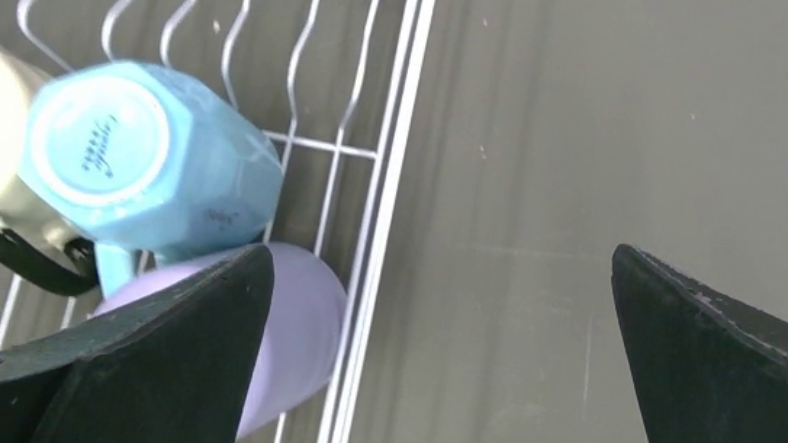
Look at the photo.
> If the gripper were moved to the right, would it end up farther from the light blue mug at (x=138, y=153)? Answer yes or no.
Yes
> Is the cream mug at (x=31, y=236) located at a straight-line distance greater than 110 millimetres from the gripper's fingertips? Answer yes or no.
Yes
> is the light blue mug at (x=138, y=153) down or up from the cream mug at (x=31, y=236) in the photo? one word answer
Up
